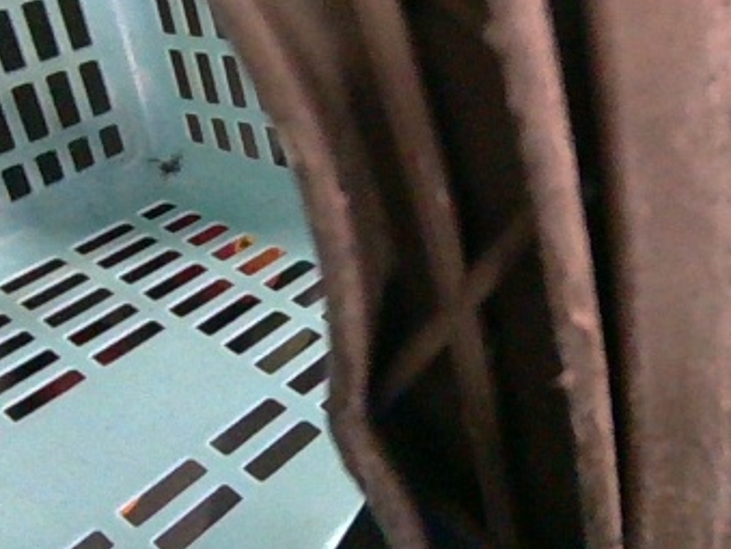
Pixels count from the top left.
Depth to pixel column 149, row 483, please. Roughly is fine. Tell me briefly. About 251 millimetres from the camera.
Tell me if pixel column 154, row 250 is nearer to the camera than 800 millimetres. Yep.
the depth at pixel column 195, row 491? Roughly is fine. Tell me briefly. 246 millimetres.
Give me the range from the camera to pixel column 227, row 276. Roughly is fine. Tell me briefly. I'd say 324 millimetres.
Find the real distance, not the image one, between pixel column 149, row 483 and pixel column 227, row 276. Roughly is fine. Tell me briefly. That's roughly 93 millimetres.
